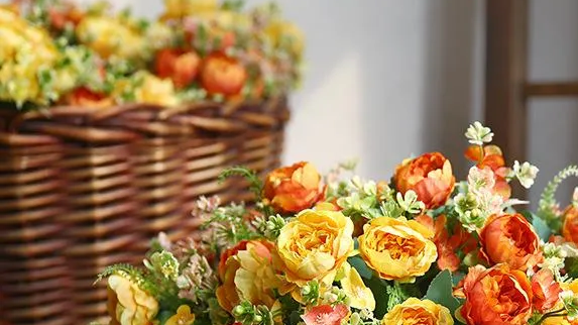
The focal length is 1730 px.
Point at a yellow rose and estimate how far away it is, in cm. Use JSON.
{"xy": [315, 246], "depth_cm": 119.3}
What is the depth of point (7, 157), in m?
1.528
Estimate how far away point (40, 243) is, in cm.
156.6
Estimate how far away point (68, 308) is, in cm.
159.8
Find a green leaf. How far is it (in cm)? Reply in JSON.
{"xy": [443, 292], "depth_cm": 122.2}
